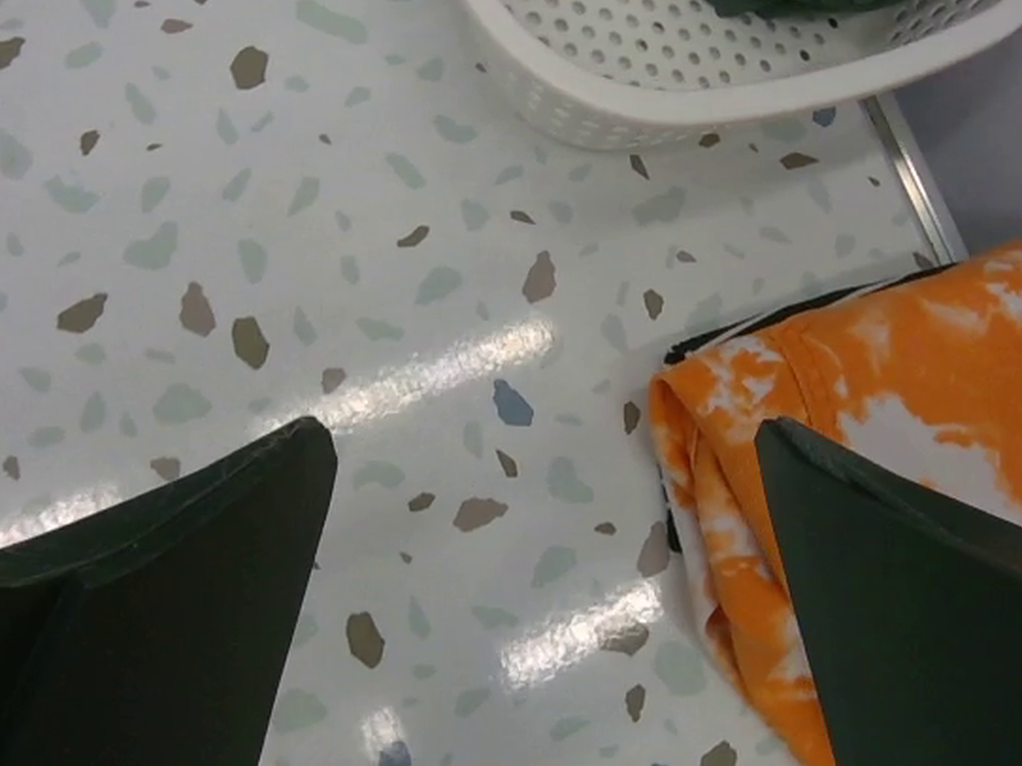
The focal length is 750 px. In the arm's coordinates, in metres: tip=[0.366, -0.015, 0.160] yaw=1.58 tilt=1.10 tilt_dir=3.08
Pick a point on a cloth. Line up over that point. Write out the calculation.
Cloth: at (979, 378)
Spot straight below the gripper: (490, 474)
Gap right in the picture ≈ 0.176 m
Gap up in the picture ≈ 0.033 m
Picture right, in the arm's axes = (cos(yaw), sin(yaw)) = (cos(1.58), sin(1.58)) = (-0.009, 1.000)
Picture up, in the arm's axes = (-sin(yaw), cos(yaw)) = (-1.000, -0.009)
Move = gap right * picture right + gap up * picture up = 0.176 * (-0.009, 1.000) + 0.033 * (-1.000, -0.009) = (-0.035, 0.176) m
New position = tip + move = (0.366, -0.015) + (-0.035, 0.176) = (0.331, 0.161) m
Distance to move = sqrt((-0.035)^2 + 0.176^2) = 0.179 m
Lined up to begin with (within 0.02 m)? 0.179 >= 0.02, so no
